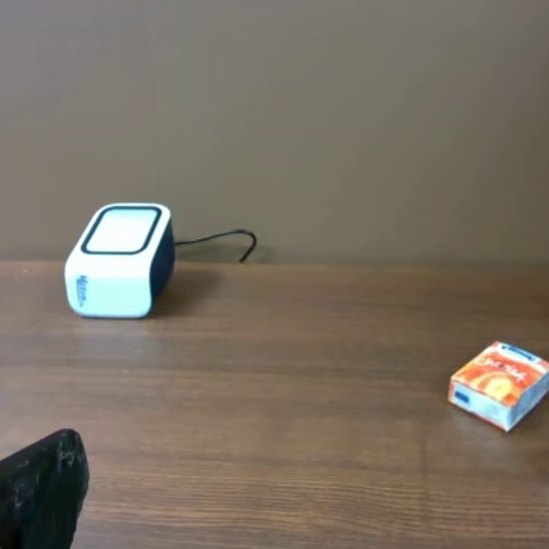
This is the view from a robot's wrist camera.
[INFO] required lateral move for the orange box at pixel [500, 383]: Right
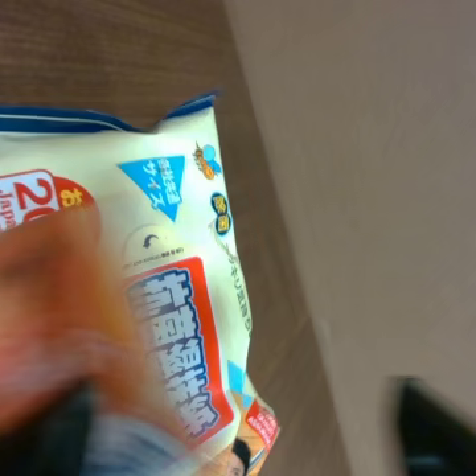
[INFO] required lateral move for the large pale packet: Left
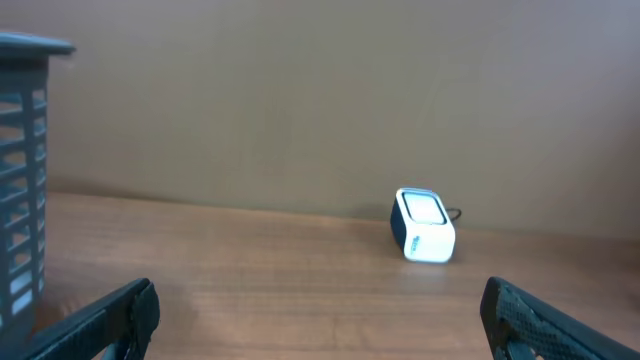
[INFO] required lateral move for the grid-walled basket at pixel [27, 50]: Left
